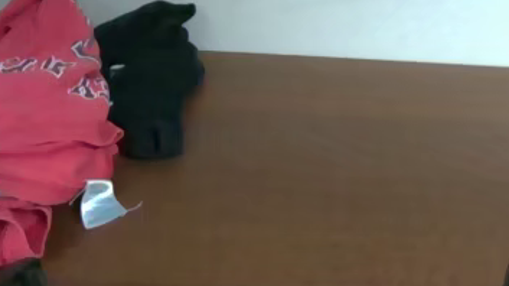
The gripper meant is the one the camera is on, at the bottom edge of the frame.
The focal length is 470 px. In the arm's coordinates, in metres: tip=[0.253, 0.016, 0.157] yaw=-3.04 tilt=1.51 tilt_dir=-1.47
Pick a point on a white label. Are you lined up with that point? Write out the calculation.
White label: at (100, 207)
Where the gripper would land if lowered vertically: below the picture
Error right in the picture ~ -0.123 m
Error up in the picture ~ 0.200 m
Picture right, in the arm's axes = (cos(yaw), sin(yaw)) = (cos(-3.04), sin(-3.04)) = (-0.995, -0.101)
Picture up, in the arm's axes = (-sin(yaw), cos(yaw)) = (0.101, -0.995)
Move = error right * picture right + error up * picture up = -0.123 * (-0.995, -0.101) + 0.200 * (0.101, -0.995) = (0.143, -0.187) m
Goal = tip + move = (0.253, 0.016) + (0.143, -0.187) = (0.396, -0.171) m
Length of the move = sqrt(0.143**2 + (-0.187)**2) = 0.235 m
Lined up (within 0.02 m)? 0.235 >= 0.02, so no
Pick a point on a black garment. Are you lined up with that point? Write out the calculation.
Black garment: at (152, 72)
Where the gripper would land if lowered vertically: below the picture
Error right in the picture ~ -0.121 m
Error up in the picture ~ 0.363 m
Picture right, in the arm's axes = (cos(yaw), sin(yaw)) = (cos(-3.04), sin(-3.04)) = (-0.995, -0.101)
Picture up, in the arm's axes = (-sin(yaw), cos(yaw)) = (0.101, -0.995)
Move = error right * picture right + error up * picture up = -0.121 * (-0.995, -0.101) + 0.363 * (0.101, -0.995) = (0.157, -0.349) m
Goal = tip + move = (0.253, 0.016) + (0.157, -0.349) = (0.410, -0.333) m
Length of the move = sqrt(0.157**2 + (-0.349)**2) = 0.383 m
Lined up (within 0.02 m)? 0.383 >= 0.02, so no
